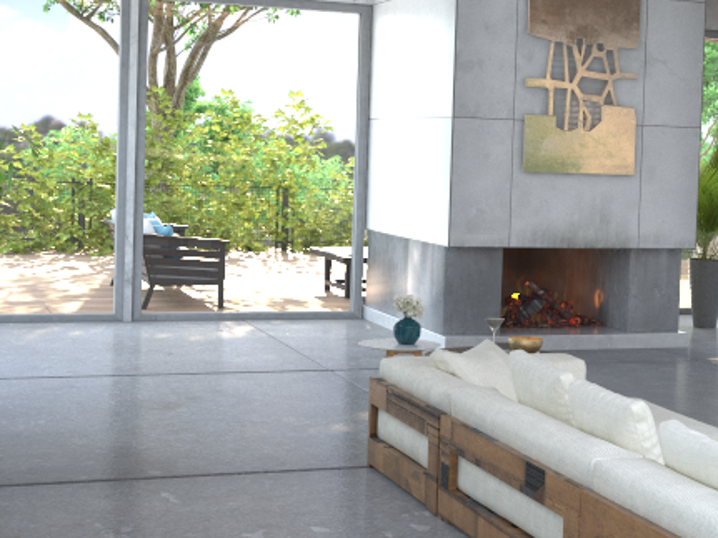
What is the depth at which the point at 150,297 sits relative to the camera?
1232 cm

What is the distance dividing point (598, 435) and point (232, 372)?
4.94 meters

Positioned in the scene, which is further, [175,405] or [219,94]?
[219,94]

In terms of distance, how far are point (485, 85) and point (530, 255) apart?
9.25 feet

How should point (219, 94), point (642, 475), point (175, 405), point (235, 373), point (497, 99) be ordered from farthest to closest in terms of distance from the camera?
point (219, 94) > point (497, 99) > point (235, 373) > point (175, 405) > point (642, 475)

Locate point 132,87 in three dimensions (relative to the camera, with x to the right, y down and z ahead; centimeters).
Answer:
(-179, -146, 1207)

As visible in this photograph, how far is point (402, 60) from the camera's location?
11776 millimetres

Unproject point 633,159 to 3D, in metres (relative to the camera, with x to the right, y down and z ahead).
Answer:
(2.08, -0.83, 11.03)

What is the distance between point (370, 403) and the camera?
22.6 ft

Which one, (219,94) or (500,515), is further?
(219,94)

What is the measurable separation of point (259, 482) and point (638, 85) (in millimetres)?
5624

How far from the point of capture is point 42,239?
39.5 feet

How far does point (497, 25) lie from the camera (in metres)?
10.7

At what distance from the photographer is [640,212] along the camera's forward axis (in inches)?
438

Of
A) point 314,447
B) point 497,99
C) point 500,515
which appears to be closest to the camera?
point 500,515

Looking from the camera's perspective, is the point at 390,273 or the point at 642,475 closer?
the point at 642,475

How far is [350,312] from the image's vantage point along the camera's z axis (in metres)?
12.8

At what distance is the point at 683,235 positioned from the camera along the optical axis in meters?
11.2

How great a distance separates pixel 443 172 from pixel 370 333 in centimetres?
162

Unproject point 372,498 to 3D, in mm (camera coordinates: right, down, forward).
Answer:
(62, 966, 6289)

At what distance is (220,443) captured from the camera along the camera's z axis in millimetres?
7394

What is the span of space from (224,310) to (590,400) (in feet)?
25.1

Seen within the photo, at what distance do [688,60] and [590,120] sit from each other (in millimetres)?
970
